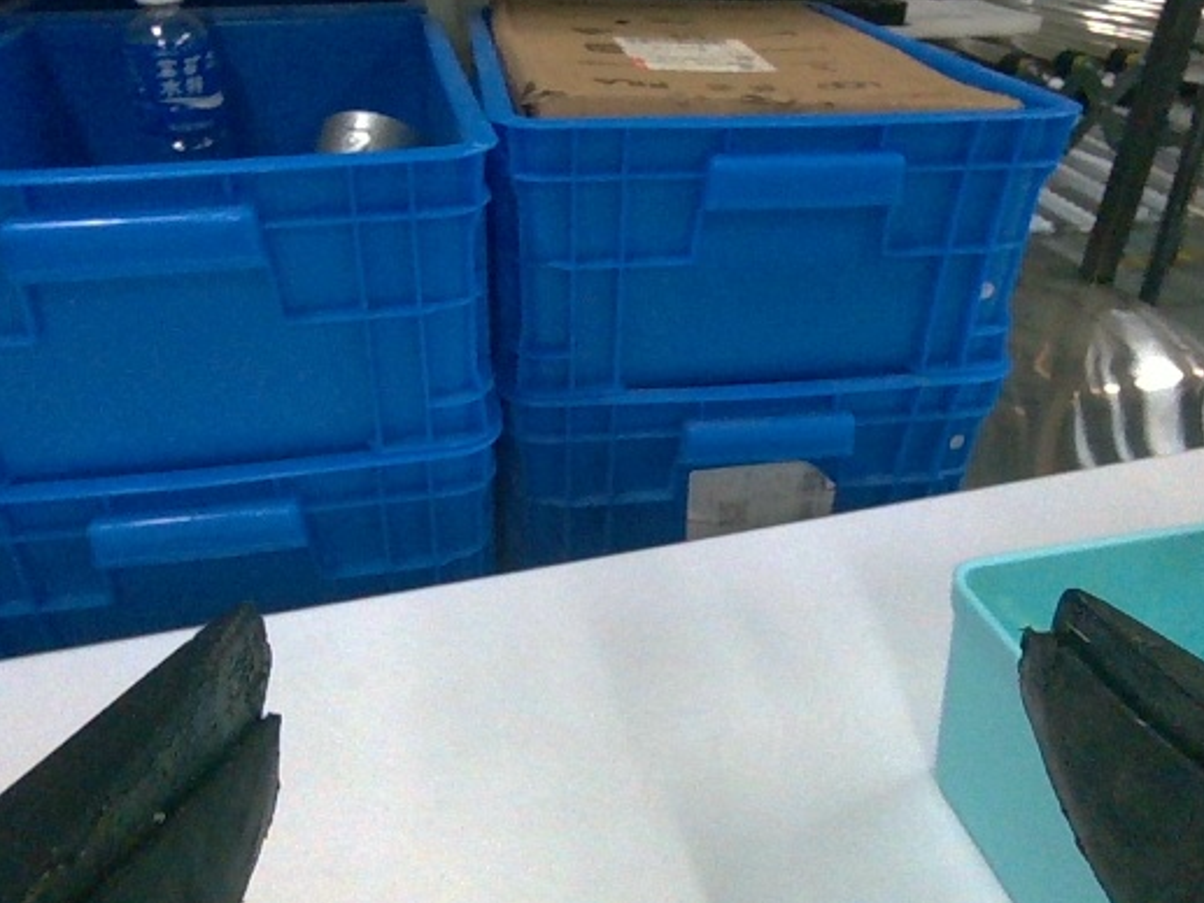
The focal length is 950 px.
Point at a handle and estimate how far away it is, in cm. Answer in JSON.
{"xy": [87, 250], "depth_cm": 39.1}
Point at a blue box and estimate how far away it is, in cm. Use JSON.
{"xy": [678, 250], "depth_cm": 50.3}
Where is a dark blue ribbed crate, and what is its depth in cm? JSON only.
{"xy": [47, 303], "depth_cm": 41.4}
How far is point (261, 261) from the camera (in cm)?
40.9
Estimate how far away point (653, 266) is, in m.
0.504
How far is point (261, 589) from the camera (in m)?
0.511
